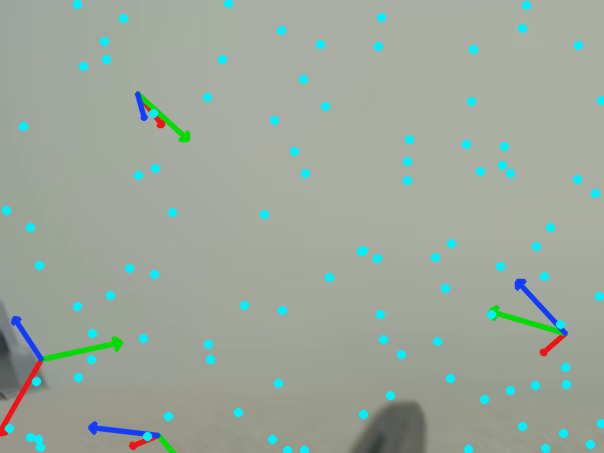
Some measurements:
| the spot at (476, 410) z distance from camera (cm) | 46.0 |
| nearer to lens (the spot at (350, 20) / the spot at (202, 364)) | spot at (350, 20) |
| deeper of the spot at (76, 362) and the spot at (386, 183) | spot at (76, 362) |
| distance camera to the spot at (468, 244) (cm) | 78.3 |
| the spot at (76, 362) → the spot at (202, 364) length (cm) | 22.9 |
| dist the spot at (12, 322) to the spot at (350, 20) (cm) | 71.3 |
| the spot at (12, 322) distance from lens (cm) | 123.1 |
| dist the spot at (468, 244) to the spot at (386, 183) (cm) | 10.9 |
